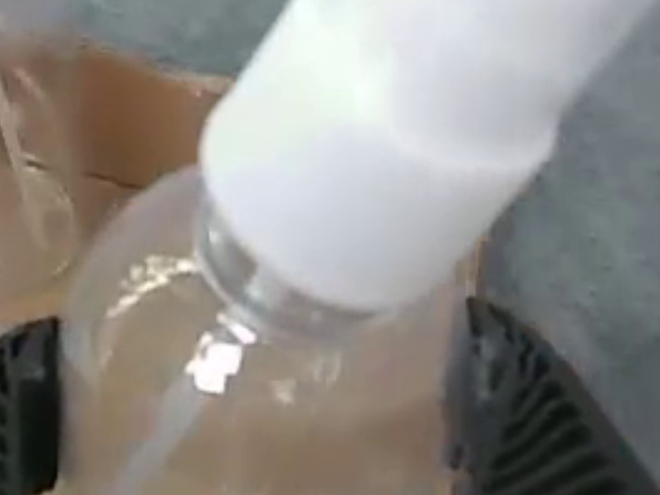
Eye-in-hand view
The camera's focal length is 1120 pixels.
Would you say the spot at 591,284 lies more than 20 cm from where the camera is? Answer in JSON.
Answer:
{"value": true}
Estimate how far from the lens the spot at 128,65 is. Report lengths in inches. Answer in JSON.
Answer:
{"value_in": 10.7}
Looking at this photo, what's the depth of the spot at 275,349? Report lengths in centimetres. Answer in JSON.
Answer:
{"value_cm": 10.7}
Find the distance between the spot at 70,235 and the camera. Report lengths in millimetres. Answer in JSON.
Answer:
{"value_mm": 297}
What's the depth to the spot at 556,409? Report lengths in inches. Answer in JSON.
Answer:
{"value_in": 4.5}
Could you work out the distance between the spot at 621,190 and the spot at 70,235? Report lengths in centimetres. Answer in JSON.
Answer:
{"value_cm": 15.8}
